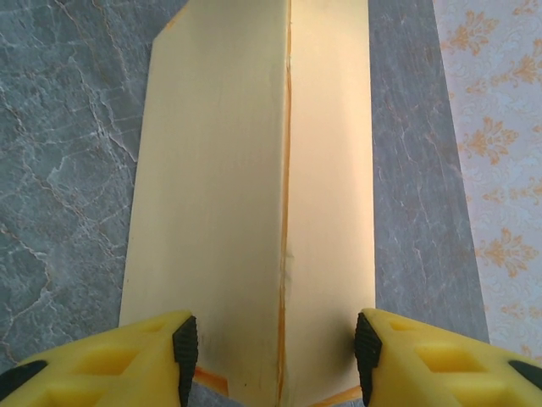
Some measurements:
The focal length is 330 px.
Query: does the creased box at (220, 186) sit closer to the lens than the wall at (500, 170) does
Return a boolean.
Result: true
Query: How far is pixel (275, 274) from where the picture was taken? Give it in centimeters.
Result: 8 cm
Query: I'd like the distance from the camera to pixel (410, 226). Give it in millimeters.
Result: 327 mm
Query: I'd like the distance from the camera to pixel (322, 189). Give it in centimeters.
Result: 9 cm
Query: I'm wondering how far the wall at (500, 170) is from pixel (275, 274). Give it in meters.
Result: 0.44 m
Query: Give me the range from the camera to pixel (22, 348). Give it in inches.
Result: 5 in
